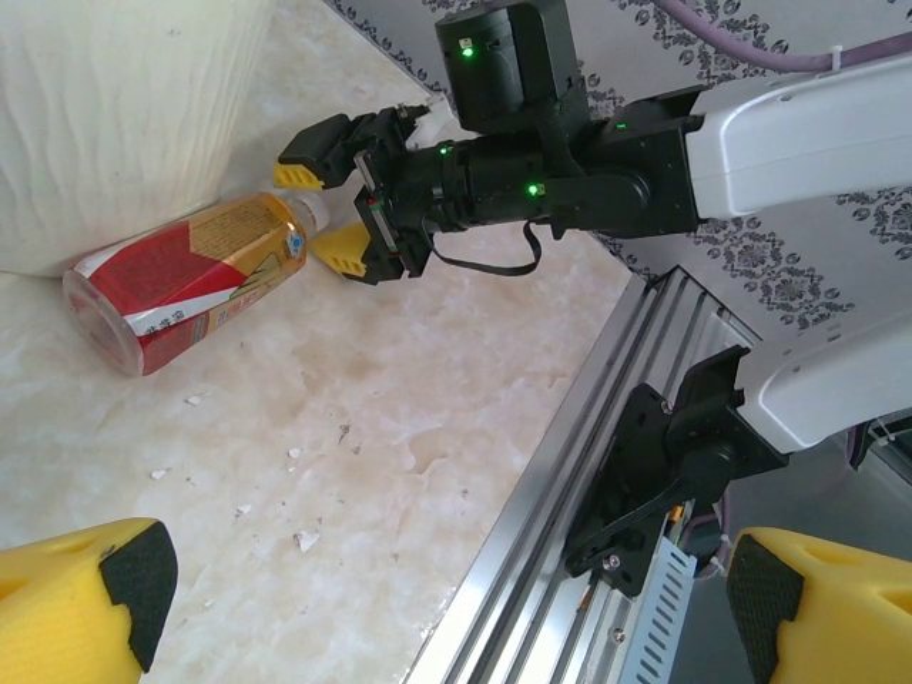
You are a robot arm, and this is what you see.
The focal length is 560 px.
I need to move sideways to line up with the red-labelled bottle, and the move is 156 mm left.
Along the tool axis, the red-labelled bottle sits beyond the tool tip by 240 mm.
